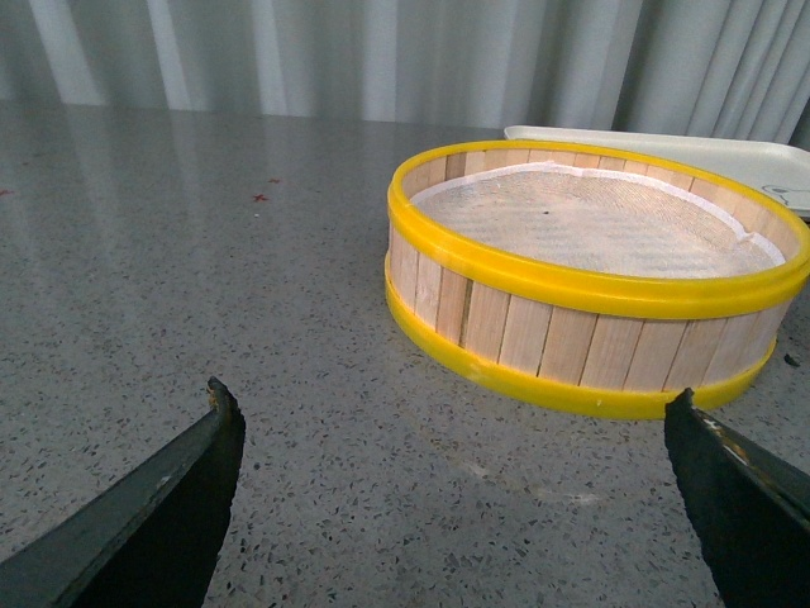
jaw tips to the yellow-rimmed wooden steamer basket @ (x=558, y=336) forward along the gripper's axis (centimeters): 9.4
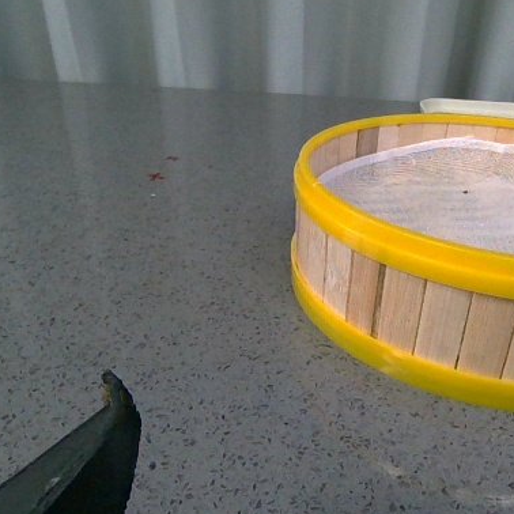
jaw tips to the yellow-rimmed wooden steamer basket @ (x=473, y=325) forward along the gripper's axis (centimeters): 9.3
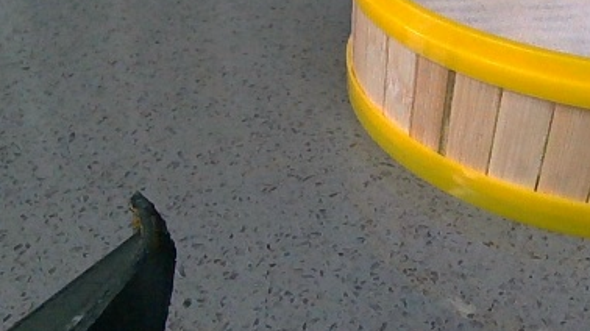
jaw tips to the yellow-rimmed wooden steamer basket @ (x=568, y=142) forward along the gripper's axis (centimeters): 9.2
